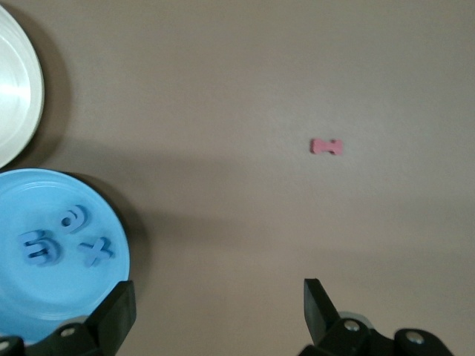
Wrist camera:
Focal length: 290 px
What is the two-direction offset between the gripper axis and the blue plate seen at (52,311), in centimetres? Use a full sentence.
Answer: The in-plane displacement from the gripper axis to the blue plate seen at (52,311) amounts to 19.6 centimetres to the left and 10.4 centimetres down.
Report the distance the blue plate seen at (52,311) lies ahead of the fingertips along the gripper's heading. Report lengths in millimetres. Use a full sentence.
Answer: The gripper's remaining advance to be level with the blue plate seen at (52,311) is 143 millimetres.
